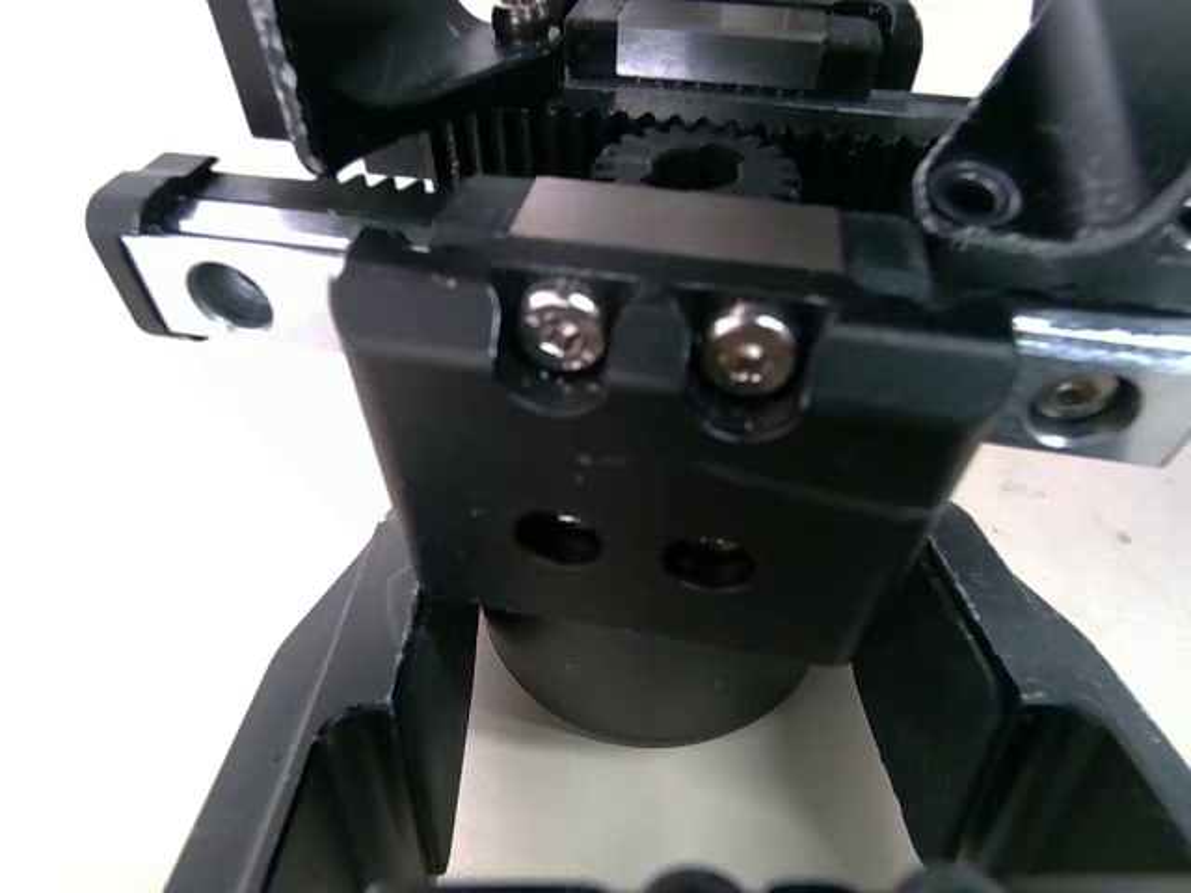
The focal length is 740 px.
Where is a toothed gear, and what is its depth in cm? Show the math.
Location: (700, 159)
Edges: (603, 150), (798, 168)
Size in pixels = √((798 − 603)² + (168 − 150)²) = 196 px
Physical size ≈ 1.5 cm
Depth = focal length × physical size ÷ size in pixels = 740 × 1.5 ÷ 196 = 5.7 cm
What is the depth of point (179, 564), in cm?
10.4
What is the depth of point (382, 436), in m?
0.049
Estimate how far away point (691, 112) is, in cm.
6.1
